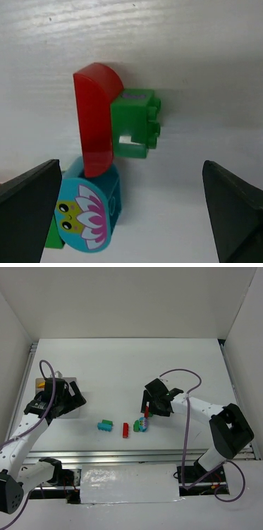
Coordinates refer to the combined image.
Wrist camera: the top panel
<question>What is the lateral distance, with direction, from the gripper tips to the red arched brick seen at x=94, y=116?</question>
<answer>0.019 metres to the left.</answer>
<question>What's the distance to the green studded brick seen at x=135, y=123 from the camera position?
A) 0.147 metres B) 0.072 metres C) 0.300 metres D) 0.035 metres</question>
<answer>A</answer>
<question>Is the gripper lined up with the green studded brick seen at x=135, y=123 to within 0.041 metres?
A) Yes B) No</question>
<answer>A</answer>
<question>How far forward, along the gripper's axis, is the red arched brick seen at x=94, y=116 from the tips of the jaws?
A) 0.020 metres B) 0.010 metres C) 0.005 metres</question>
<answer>A</answer>
